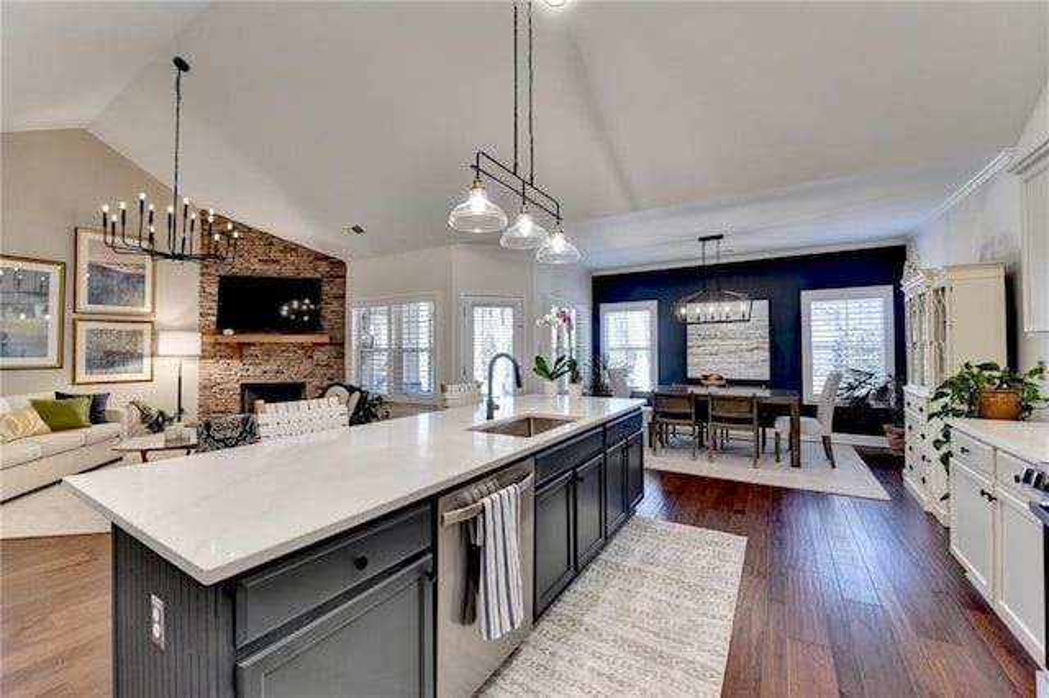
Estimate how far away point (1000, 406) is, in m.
2.682
